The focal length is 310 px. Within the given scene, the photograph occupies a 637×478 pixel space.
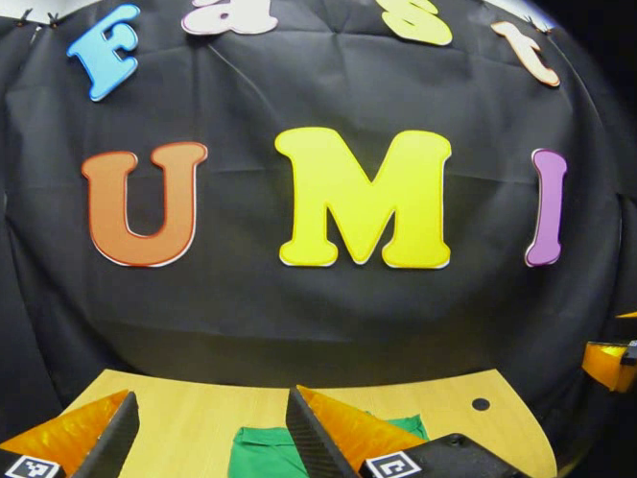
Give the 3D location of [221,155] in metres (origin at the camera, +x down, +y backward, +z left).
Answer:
(-0.161, -0.478, 0.153)

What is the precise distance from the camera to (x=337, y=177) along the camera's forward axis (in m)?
0.496

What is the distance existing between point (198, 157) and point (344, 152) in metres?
0.244

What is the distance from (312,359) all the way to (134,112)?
0.631 m

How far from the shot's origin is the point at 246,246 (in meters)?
0.500

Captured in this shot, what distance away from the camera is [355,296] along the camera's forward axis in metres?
0.526

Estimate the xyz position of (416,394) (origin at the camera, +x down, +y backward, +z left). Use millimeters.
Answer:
(372, -587, -251)

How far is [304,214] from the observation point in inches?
19.67

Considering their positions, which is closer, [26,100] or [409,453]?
[409,453]

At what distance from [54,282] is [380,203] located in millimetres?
695

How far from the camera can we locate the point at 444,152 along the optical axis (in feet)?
1.646

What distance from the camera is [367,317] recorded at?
0.534m

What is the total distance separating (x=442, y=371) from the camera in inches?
22.75

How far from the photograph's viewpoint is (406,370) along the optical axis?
566 millimetres

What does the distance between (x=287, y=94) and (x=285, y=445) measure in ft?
2.305

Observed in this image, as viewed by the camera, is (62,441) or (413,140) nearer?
(62,441)

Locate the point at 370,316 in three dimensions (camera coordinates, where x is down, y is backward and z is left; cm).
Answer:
(15.2, -53.5, -10.0)

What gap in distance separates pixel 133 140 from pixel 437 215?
561 millimetres

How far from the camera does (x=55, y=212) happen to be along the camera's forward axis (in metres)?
0.458

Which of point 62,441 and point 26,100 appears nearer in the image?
point 62,441

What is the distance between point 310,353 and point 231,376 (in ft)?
0.558
